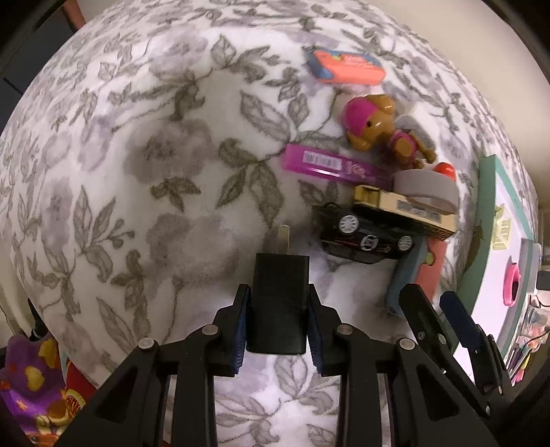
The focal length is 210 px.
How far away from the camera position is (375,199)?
0.400 ft

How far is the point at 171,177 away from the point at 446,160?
0.260 metres

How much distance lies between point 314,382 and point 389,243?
0.380ft

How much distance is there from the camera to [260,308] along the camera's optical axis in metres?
0.096

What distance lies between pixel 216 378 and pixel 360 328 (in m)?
0.113

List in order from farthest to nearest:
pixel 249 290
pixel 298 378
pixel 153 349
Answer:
pixel 298 378 > pixel 249 290 > pixel 153 349

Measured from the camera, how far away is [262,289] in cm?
9.9

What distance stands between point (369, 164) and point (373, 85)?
9.4 centimetres

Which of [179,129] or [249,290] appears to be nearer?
[249,290]

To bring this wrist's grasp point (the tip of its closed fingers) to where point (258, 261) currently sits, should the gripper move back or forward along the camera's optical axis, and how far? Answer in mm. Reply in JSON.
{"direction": "back", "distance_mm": 26}

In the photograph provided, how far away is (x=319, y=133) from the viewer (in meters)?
0.143

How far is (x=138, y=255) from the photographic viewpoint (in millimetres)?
124

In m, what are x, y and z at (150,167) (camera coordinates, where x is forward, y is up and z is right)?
(0.128, 0.049, -0.090)

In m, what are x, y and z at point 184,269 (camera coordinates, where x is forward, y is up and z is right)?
(0.127, -0.022, -0.058)

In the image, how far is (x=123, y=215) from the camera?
124mm

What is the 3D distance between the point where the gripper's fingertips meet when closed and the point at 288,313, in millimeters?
36

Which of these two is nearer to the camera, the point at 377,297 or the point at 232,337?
the point at 232,337

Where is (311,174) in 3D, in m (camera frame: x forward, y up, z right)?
(0.134, 0.041, 0.024)

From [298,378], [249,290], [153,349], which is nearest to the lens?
[153,349]

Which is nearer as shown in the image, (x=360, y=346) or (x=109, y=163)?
(x=360, y=346)

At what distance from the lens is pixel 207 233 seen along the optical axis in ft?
0.426

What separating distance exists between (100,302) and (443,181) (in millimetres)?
266

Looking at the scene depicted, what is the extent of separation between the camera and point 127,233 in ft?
0.406

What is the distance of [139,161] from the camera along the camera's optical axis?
12.7 cm

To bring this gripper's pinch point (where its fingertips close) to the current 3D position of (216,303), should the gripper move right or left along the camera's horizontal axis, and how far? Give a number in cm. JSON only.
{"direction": "left", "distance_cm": 3.7}

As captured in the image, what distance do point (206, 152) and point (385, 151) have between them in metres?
0.140

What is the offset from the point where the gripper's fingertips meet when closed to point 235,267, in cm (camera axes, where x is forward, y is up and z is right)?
(0.0, 1.5, -2.4)
